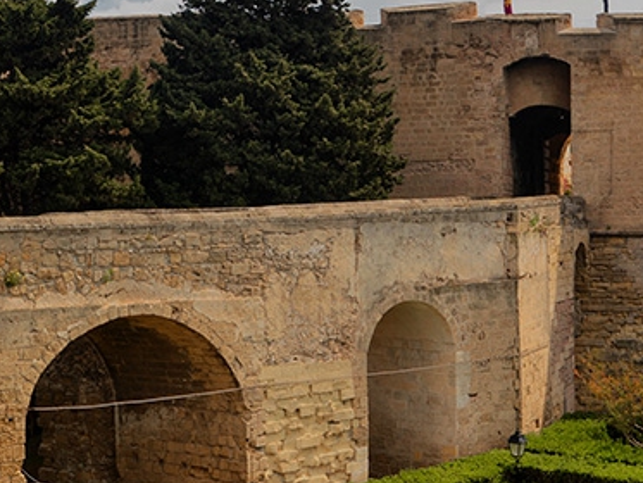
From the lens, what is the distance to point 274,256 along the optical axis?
54.3 ft

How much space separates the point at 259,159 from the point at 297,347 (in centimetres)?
594

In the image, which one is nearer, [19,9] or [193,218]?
[193,218]

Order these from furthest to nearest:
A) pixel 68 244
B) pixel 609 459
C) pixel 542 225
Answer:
1. pixel 542 225
2. pixel 609 459
3. pixel 68 244

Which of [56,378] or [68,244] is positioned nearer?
[68,244]

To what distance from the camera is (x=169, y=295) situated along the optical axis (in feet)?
51.6

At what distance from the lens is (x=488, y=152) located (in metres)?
23.7

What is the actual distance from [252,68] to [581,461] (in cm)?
934

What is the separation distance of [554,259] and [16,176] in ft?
29.3

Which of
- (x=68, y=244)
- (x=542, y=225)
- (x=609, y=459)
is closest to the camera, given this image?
(x=68, y=244)

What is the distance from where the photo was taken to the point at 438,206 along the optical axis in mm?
18691

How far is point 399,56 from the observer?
80.2 feet

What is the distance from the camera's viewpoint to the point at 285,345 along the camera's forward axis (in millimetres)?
16670

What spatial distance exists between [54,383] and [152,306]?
15.9 ft

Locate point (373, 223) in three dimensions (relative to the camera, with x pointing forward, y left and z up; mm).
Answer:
(17694, -766, 259)

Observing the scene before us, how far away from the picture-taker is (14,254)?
14.6 m

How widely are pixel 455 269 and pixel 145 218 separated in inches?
214

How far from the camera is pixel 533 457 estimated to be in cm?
1782

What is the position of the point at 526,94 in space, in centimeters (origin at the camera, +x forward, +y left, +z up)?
(2383, -403, 293)

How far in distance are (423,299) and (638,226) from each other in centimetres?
629

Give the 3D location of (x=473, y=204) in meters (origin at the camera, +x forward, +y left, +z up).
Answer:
(19.40, -2.42, 0.61)

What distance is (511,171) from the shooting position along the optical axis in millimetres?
23880

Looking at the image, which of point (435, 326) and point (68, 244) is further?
point (435, 326)
